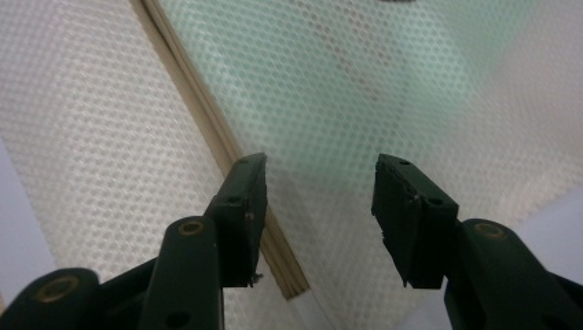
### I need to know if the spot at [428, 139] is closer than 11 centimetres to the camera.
no

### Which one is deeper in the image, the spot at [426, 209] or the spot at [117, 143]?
the spot at [117, 143]

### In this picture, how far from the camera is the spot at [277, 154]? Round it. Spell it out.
fifteen centimetres

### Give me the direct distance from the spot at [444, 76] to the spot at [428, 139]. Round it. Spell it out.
four centimetres

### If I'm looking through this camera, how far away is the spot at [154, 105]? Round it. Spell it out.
fifteen centimetres

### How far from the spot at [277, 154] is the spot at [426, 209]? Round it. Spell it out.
nine centimetres

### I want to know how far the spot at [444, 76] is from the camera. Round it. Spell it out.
sixteen centimetres

